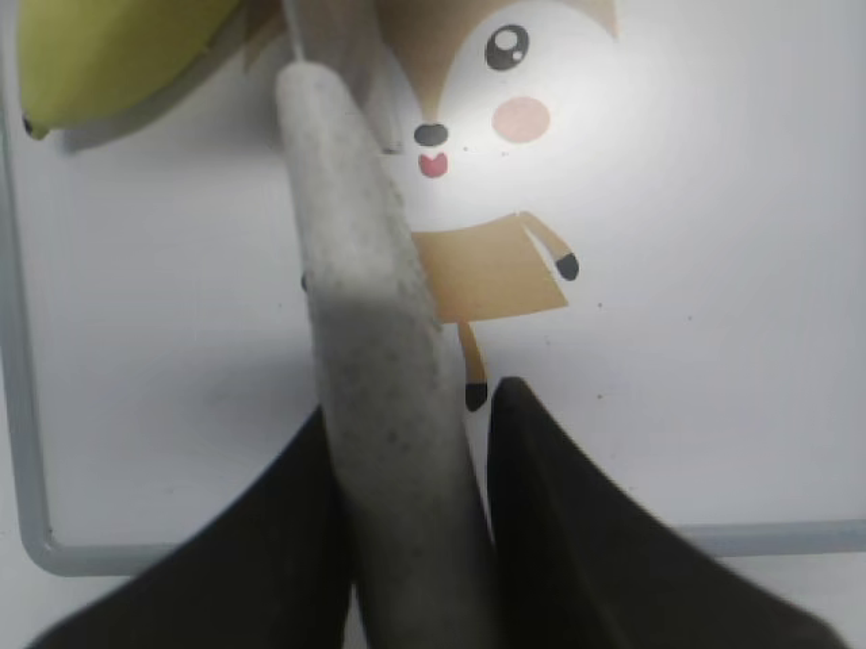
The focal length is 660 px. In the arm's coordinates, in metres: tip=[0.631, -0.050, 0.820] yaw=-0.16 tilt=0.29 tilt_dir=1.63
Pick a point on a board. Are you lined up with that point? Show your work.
Board: at (758, 338)
Spot straight below the gripper: (429, 438)
Offset right in the image ≈ 0.076 m
Offset up in the image ≈ 0.010 m
Image right, in the arm's axes = (cos(yaw), sin(yaw)) = (cos(-0.16), sin(-0.16)) = (0.987, -0.159)
Image up, in the arm's axes = (-sin(yaw), cos(yaw)) = (0.159, 0.987)
Move = offset right × image right + offset up × image up = 0.076 × (0.987, -0.159) + 0.010 × (0.159, 0.987) = (0.077, -0.002) m
Target = tip + move = (0.631, -0.050) + (0.077, -0.002) = (0.708, -0.052) m
Length of the move = √(0.077² + (-0.002)²) = 0.077 m
Lined up (within 0.02 m)? 0.077 ≥ 0.02, so no
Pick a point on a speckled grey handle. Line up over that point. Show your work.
Speckled grey handle: at (372, 364)
Spot straight below the gripper: (429, 438)
Offset right in the image ≈ -0.006 m
Offset up in the image ≈ 0.021 m
Image right, in the arm's axes = (cos(yaw), sin(yaw)) = (cos(-0.16), sin(-0.16)) = (0.987, -0.159)
Image up, in the arm's axes = (-sin(yaw), cos(yaw)) = (0.159, 0.987)
Move = offset right × image right + offset up × image up = -0.006 × (0.987, -0.159) + 0.021 × (0.159, 0.987) = (-0.003, 0.022) m
Target = tip + move = (0.631, -0.050) + (-0.003, 0.022) = (0.628, -0.028) m
Length of the move = √((-0.003)² + 0.022²) = 0.022 m
Lined up before moving (within 0.02 m)? 0.022 ≥ 0.02, so no
